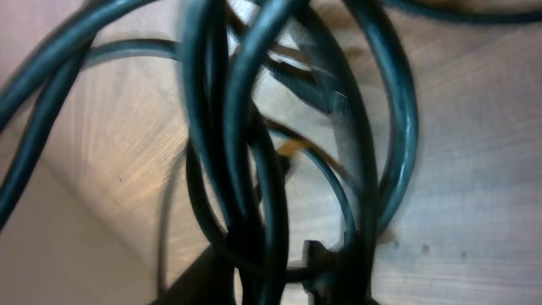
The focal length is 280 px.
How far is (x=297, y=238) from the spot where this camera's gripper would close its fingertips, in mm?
156

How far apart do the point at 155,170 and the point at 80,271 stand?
1.697 ft

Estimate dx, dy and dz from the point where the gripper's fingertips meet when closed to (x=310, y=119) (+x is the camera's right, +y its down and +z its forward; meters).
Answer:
(0.024, -0.054, 0.063)

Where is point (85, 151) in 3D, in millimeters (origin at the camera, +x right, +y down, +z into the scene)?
(-284, -1, 422)

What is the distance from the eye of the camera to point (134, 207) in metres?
0.464

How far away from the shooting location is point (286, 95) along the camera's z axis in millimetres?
157

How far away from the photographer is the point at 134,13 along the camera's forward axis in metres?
0.183

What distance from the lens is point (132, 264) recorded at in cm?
70.7

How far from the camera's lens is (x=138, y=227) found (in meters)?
0.528

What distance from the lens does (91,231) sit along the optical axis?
2.219 feet

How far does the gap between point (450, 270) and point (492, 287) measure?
0.071ft

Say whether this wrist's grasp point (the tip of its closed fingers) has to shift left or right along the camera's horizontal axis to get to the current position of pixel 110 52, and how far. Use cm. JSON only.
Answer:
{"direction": "left", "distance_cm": 13.0}

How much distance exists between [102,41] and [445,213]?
0.274m

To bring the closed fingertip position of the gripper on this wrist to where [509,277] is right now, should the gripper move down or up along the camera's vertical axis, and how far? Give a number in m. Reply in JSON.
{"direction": "down", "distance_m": 0.034}

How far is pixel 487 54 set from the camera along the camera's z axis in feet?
0.324

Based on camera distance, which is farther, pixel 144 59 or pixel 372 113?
pixel 144 59

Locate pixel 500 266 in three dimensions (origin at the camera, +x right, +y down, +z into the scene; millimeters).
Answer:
(127, 62, 148)

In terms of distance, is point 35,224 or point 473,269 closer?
point 473,269

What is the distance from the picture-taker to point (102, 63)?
0.799 feet

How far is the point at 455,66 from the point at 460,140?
3.4 centimetres

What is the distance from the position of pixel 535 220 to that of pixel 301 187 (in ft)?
0.402

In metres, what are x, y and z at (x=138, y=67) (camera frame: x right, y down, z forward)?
(-0.103, -0.067, 0.217)

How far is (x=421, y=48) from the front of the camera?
4.28 inches

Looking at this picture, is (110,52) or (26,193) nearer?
(110,52)

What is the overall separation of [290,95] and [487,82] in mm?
88

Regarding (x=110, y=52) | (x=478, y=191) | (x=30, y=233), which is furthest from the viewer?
(x=30, y=233)

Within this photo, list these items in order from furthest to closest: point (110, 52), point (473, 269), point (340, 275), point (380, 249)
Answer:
point (110, 52)
point (380, 249)
point (473, 269)
point (340, 275)
